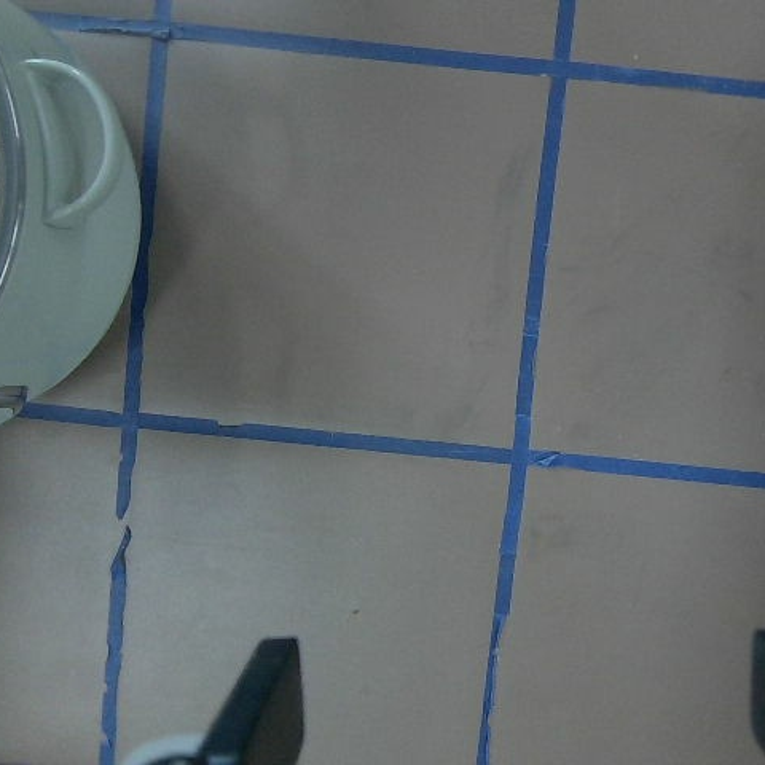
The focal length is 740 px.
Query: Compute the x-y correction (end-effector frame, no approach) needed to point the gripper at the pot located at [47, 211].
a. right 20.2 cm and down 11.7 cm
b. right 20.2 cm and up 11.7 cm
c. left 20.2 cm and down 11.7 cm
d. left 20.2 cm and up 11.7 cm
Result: d. left 20.2 cm and up 11.7 cm
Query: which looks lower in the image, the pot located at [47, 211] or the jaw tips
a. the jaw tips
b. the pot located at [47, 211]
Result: a. the jaw tips
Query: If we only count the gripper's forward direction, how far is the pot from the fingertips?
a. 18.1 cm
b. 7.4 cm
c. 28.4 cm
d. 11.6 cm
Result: a. 18.1 cm
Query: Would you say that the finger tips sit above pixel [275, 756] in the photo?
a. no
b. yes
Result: b. yes
